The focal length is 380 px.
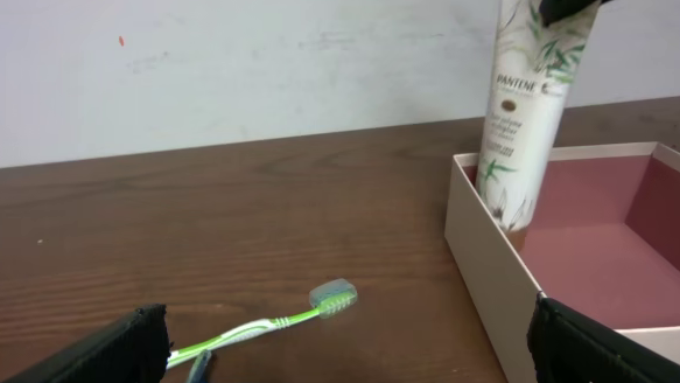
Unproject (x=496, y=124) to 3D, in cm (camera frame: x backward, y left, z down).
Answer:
(-27.4, -11.4, -4.9)

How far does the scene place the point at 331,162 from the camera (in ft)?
1.766

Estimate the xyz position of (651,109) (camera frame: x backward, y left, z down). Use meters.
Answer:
(-0.655, -0.549, -0.145)

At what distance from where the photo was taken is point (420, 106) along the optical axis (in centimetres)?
62.6

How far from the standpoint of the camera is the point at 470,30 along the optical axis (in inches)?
22.51

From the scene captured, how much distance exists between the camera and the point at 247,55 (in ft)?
1.794

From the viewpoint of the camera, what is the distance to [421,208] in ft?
1.429

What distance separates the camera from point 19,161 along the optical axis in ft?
1.907

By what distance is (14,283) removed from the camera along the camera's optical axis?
0.363 meters

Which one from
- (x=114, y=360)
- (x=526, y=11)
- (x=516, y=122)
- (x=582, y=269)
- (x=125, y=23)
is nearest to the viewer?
(x=114, y=360)

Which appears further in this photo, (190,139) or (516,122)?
(190,139)

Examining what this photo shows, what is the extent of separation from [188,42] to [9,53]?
0.232 metres

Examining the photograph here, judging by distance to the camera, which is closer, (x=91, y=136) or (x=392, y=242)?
(x=392, y=242)

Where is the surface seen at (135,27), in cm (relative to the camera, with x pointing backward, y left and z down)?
(-50.7, 27.6, -22.2)

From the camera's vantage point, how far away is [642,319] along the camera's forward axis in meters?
0.291

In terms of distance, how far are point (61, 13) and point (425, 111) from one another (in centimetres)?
53.6

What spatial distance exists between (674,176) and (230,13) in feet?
1.749

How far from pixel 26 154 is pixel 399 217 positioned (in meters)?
0.575

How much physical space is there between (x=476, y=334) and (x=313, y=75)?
16.90 inches

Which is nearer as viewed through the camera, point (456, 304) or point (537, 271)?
point (456, 304)

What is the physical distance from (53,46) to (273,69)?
294 millimetres

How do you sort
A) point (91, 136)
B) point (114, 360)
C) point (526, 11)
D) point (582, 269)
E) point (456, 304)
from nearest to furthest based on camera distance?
point (114, 360)
point (526, 11)
point (456, 304)
point (582, 269)
point (91, 136)

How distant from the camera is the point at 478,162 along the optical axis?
306mm
